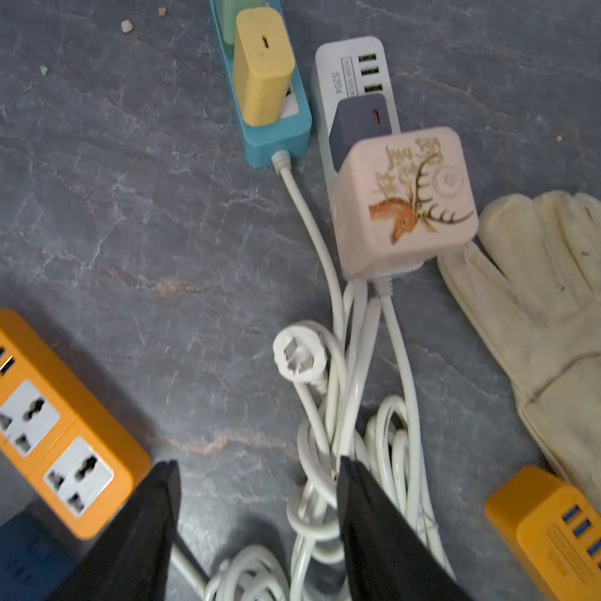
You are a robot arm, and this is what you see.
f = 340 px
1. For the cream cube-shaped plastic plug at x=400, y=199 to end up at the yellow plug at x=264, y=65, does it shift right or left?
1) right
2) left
2
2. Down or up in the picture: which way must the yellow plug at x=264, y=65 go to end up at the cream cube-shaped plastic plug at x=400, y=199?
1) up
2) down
2
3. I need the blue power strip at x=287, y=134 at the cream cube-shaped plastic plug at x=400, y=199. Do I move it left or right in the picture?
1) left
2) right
2
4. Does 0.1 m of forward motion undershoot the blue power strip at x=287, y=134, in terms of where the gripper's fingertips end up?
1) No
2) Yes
2
